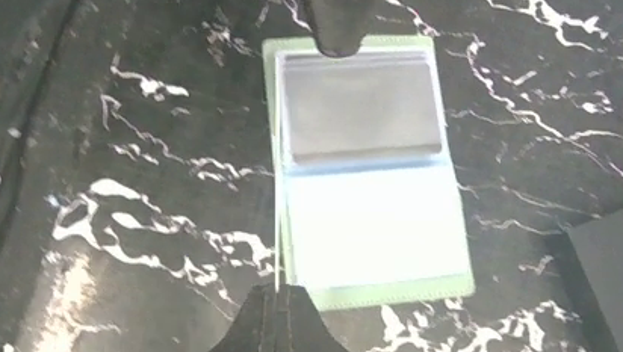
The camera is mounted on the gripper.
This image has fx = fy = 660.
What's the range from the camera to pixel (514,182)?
Its depth is about 39.4 cm.

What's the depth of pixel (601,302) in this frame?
The camera is 35.5 cm from pixel (601,302).

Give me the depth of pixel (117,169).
Approximately 35.9 cm.

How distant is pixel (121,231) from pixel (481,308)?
approx 20.4 cm

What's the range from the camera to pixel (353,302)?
35.4 cm from the camera.

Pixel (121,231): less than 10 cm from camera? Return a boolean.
False

